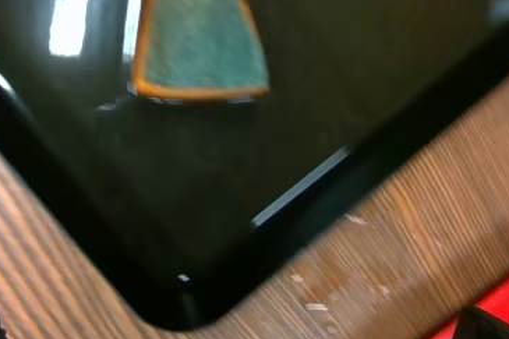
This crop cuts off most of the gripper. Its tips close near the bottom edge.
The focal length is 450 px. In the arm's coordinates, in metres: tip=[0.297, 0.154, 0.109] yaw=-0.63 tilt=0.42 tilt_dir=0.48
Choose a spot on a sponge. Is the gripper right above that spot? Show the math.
Sponge: pixel (197, 24)
Going straight down, the gripper lands at: (176, 222)
Error right in the image ≈ 0.005 m
Error up in the image ≈ 0.084 m
Image right, in the arm's axes = (cos(yaw), sin(yaw)) = (cos(-0.63), sin(-0.63)) = (0.808, -0.589)
Image up, in the arm's axes = (-sin(yaw), cos(yaw)) = (0.589, 0.808)
Move = error right × image right + error up × image up = 0.005 × (0.808, -0.589) + 0.084 × (0.589, 0.808) = (0.054, 0.065) m
Goal = tip + move = (0.297, 0.154) + (0.054, 0.065) = (0.351, 0.219) m
Distance to move = √(0.054² + 0.065²) = 0.085 m
Lined up (within 0.02 m)? 0.085 ≥ 0.02, so no
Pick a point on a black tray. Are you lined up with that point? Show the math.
Black tray: pixel (381, 74)
Going straight down, the gripper lands at: (176, 222)
Error right in the image ≈ 0.102 m
Error up in the image ≈ 0.073 m
Image right, in the arm's axes = (cos(yaw), sin(yaw)) = (cos(-0.63), sin(-0.63)) = (0.808, -0.589)
Image up, in the arm's axes = (-sin(yaw), cos(yaw)) = (0.589, 0.808)
Move = error right × image right + error up × image up = 0.102 × (0.808, -0.589) + 0.073 × (0.589, 0.808) = (0.125, -0.001) m
Goal = tip + move = (0.297, 0.154) + (0.125, -0.001) = (0.422, 0.153) m
Distance to move = √(0.125² + (-0.001)²) = 0.125 m
Lined up (within 0.02 m)? 0.125 ≥ 0.02, so no
